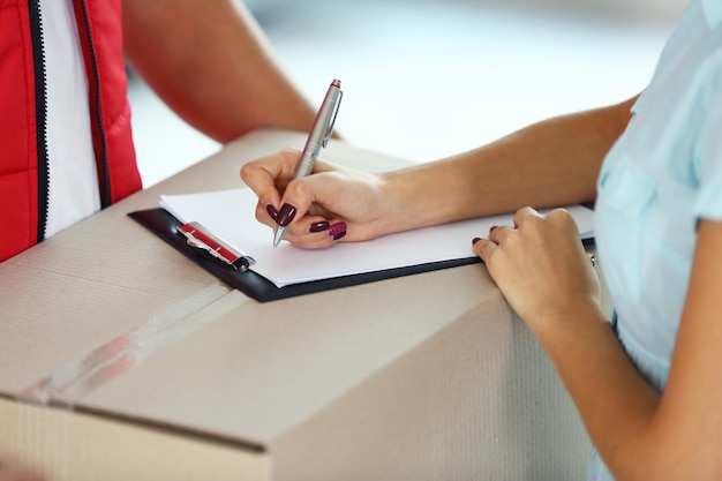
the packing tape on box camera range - 106.9 cm
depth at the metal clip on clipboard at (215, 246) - 119.1 cm
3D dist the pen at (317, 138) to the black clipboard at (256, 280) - 12.9 cm
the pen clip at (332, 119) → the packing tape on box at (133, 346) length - 25.6 cm
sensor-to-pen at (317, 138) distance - 121.7 cm
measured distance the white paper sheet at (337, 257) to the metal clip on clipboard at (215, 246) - 8.7 cm
